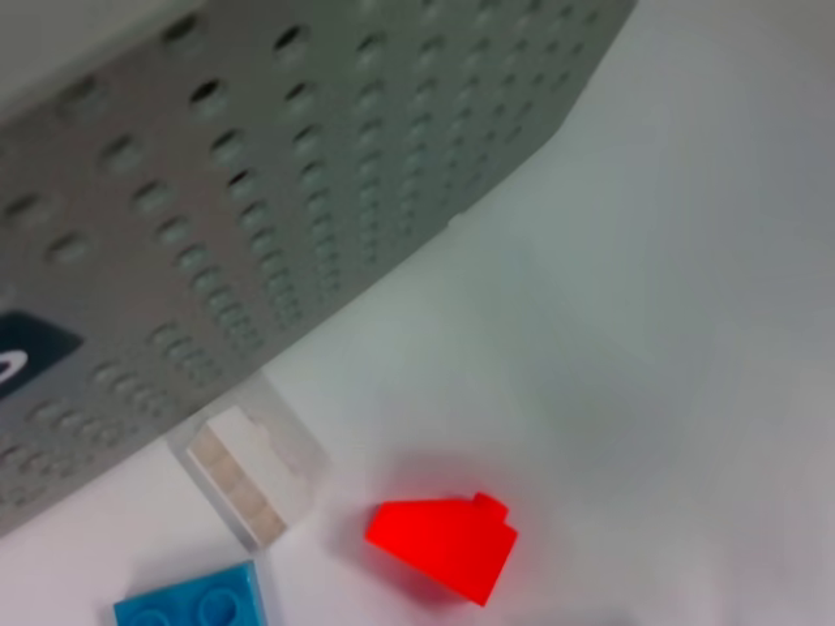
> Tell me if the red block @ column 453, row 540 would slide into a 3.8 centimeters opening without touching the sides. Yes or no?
yes
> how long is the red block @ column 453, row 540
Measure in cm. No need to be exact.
That's around 3 centimeters.
